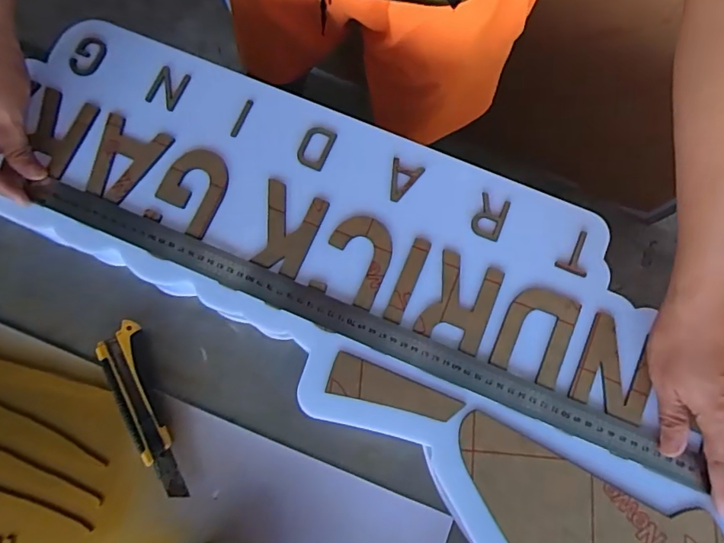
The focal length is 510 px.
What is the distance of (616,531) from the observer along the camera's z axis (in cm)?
41.5

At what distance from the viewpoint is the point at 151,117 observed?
0.496m

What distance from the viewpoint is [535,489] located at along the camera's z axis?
0.421 m

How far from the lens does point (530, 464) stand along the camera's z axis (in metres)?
0.424

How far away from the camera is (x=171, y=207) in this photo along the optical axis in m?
0.477

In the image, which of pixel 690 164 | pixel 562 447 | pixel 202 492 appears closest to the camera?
pixel 690 164

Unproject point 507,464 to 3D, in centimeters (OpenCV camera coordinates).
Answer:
(12.2, 16.1, 42.4)

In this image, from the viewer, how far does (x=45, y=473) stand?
493 millimetres

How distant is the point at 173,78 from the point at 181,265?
0.193 meters

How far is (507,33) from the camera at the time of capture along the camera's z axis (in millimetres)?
609

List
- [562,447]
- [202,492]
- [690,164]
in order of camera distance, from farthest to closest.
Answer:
[202,492]
[562,447]
[690,164]

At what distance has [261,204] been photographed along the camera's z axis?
0.475 meters

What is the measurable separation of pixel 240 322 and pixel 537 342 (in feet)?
0.920

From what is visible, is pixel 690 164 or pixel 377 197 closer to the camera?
pixel 690 164

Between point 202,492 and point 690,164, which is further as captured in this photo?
point 202,492

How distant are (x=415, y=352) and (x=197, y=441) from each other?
0.737ft

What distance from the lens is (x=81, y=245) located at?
478 millimetres

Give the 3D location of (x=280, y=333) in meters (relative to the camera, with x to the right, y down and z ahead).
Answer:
(-0.073, 0.056, 0.454)

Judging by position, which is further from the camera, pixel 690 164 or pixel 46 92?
pixel 46 92

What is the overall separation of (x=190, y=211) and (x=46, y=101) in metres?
0.185

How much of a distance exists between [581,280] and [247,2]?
21.91 inches

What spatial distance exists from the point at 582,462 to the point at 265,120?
0.421 m

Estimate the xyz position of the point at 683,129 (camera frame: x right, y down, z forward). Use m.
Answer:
(0.225, -0.099, 0.354)
